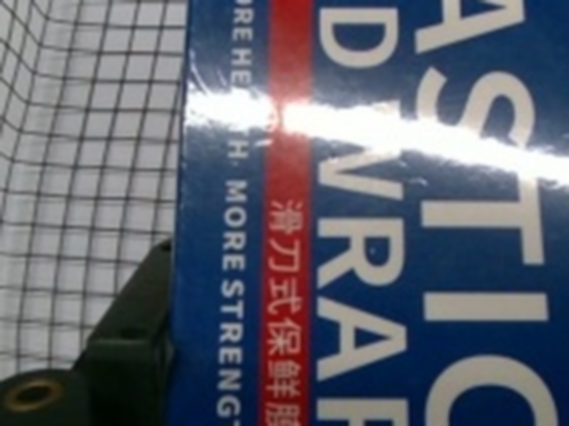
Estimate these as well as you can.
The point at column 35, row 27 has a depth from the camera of 29.1 cm.
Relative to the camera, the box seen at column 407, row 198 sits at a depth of 7.2 cm.
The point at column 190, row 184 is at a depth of 7.4 cm.
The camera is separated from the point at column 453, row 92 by 7.5 cm.
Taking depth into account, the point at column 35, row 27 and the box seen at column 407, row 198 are 26.7 cm apart.
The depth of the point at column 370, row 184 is 7.3 cm.
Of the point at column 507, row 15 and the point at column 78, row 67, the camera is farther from the point at column 78, row 67.
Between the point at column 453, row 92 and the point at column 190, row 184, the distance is 3.3 cm.
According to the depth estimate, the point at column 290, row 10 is 7.9 cm from the camera.
